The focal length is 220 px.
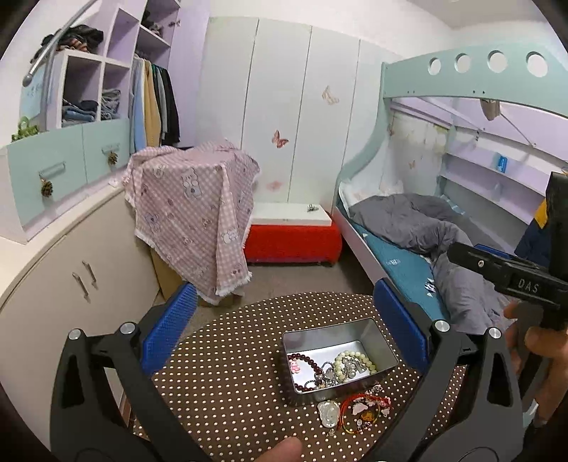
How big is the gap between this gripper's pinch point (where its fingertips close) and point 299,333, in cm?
17.8

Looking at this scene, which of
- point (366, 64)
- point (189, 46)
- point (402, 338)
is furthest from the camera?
point (366, 64)

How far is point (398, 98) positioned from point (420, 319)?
6.234 feet

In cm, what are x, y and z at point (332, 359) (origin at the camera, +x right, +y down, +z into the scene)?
(7.3, 21.5, 28.4)

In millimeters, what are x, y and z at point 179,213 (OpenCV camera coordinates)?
(-474, -28, 898)

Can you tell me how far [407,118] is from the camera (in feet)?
5.025

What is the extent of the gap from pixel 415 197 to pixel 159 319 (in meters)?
1.774

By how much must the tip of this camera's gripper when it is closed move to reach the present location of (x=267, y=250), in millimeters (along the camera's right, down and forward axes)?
(-120, 170, 1362)

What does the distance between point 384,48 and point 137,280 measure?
2331 mm

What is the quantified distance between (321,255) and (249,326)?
1282 mm

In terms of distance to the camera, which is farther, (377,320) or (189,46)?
(189,46)

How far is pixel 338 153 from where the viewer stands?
162.1cm

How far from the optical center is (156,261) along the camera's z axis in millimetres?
1007

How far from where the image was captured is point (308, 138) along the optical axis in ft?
5.084

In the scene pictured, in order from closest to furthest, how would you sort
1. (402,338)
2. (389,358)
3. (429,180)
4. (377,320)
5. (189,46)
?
(402,338) < (389,358) < (377,320) < (189,46) < (429,180)

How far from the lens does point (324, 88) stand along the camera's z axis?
1.393 meters

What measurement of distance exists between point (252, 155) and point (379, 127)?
1.029m

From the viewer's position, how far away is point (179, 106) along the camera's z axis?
1225 millimetres

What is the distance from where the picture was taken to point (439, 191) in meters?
1.863

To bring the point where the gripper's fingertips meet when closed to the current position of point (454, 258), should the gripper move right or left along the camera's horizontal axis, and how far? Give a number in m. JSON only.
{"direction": "right", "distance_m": 0.142}

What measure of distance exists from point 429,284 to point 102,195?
148.3 centimetres

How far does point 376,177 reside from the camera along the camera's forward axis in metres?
1.727

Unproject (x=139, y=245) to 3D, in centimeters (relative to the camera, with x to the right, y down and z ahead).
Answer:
(-71.4, 12.6, 89.9)

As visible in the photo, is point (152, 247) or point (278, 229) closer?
point (152, 247)

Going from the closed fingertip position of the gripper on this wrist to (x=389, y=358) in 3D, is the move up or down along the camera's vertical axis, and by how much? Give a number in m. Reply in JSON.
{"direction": "down", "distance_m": 0.153}

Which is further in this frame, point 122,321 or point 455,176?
point 455,176

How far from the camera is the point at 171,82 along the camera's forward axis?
1.134 meters
